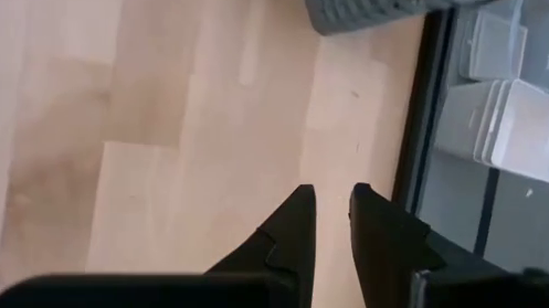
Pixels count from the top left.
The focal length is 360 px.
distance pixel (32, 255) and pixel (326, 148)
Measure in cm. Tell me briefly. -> Best guess: 21.8 centimeters.
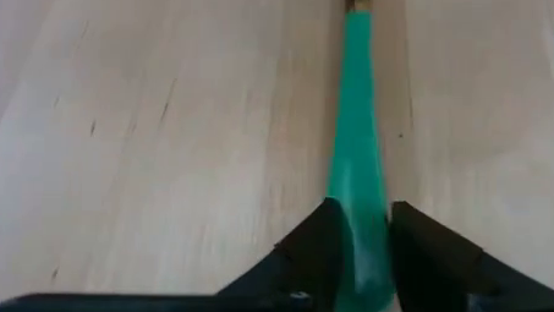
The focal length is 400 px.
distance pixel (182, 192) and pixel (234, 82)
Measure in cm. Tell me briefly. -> Best guess: 3.5 centimeters.
